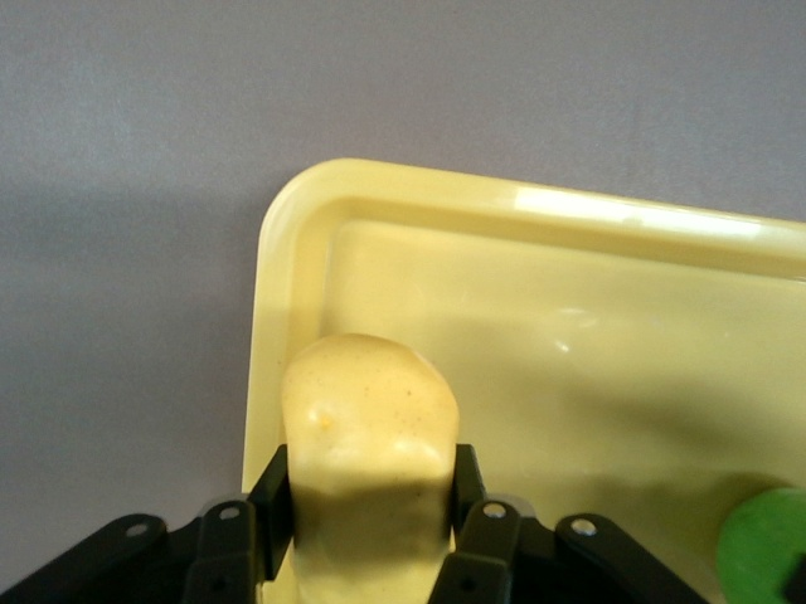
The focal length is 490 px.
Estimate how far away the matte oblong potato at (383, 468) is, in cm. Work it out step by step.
Actual size: about 4.4 cm
Edge pixels: (289, 468), (454, 468)
Size in pixels = 454 - 289 = 165 px
Depth = focal length * actual size / size in pixels = 490 * 4.4 / 165 = 13.1 cm
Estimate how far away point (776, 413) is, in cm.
23.3
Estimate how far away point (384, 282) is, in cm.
22.2
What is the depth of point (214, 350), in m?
0.233
